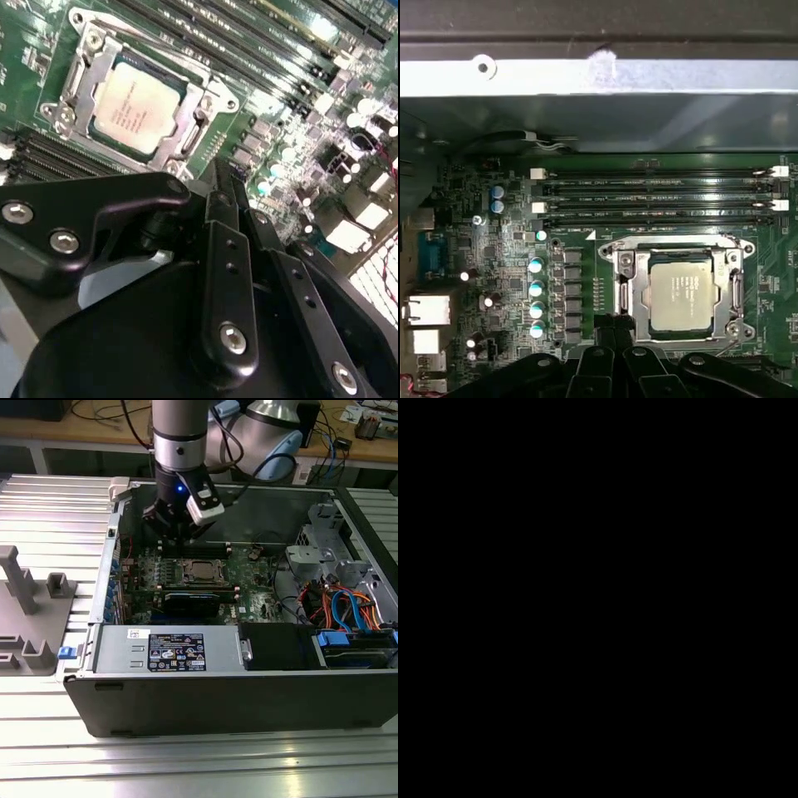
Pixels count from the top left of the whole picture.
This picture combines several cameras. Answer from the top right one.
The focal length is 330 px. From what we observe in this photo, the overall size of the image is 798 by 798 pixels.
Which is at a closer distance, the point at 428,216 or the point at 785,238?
the point at 428,216

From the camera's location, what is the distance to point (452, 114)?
119 millimetres

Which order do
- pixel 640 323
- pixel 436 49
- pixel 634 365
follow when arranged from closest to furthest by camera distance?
1. pixel 436 49
2. pixel 634 365
3. pixel 640 323

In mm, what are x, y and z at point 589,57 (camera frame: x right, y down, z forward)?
(-2, -27, 63)

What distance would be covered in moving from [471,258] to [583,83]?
176mm

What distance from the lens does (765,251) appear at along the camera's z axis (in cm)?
21.7

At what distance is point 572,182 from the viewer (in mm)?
209

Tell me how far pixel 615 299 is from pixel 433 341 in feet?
0.357

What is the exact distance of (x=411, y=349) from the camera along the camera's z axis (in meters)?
0.179

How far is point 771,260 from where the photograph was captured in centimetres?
21.8

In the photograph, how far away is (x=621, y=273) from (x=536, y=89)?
163 mm

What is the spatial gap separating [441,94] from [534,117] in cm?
7.2

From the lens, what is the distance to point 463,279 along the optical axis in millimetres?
197

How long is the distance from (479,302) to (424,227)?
0.060 metres

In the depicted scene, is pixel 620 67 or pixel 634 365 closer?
pixel 620 67

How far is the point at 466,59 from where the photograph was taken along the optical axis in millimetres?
62

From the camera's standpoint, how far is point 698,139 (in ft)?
0.579

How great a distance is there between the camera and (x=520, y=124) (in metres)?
0.144

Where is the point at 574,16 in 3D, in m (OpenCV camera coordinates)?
(-0.005, -0.034, 0.062)

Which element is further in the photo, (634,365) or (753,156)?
(753,156)

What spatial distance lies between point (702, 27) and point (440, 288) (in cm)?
19.0

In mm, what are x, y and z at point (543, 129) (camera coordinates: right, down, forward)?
(-26, -33, 157)

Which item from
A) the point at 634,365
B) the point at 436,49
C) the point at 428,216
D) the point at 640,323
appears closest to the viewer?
the point at 436,49
